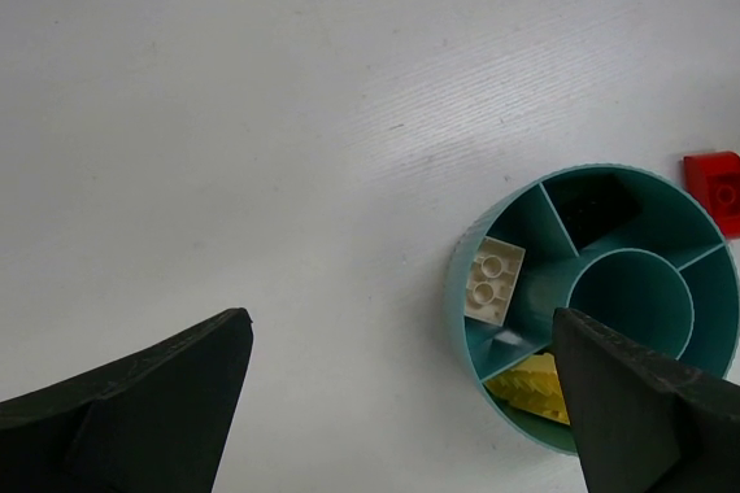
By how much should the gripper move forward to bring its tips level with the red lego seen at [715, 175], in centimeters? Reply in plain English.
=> In the gripper's forward direction, the gap from the tips to the red lego seen at [715, 175] measures 17.6 cm.
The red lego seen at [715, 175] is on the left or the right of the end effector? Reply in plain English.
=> Horizontally, the red lego seen at [715, 175] is offset from the gripper to the right.
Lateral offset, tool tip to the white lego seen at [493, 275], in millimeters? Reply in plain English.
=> Lining my fingers up with the white lego seen at [493, 275] takes a sideways move of 50 mm to the right.
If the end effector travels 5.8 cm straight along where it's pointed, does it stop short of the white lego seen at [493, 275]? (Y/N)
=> Y
